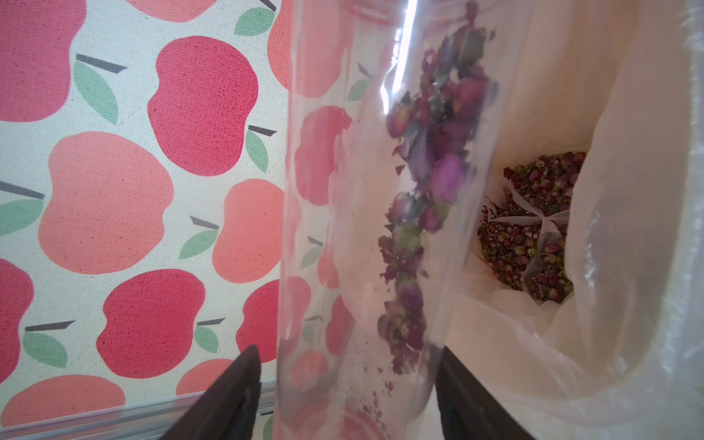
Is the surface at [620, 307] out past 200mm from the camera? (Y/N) N
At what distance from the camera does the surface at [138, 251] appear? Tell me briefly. About 373mm from the camera.
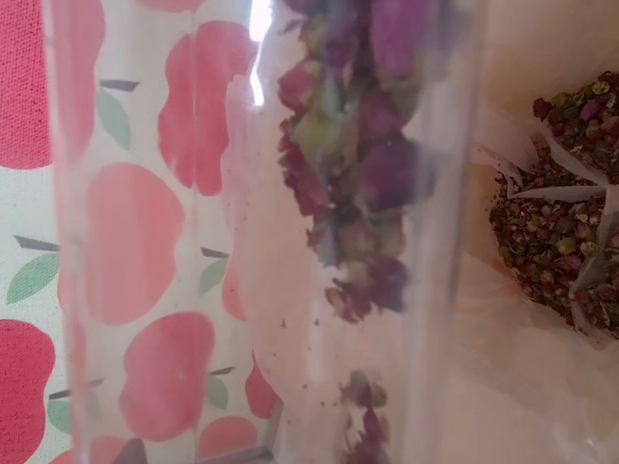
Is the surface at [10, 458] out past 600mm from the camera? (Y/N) N
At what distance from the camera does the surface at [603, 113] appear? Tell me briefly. About 313mm from the camera.
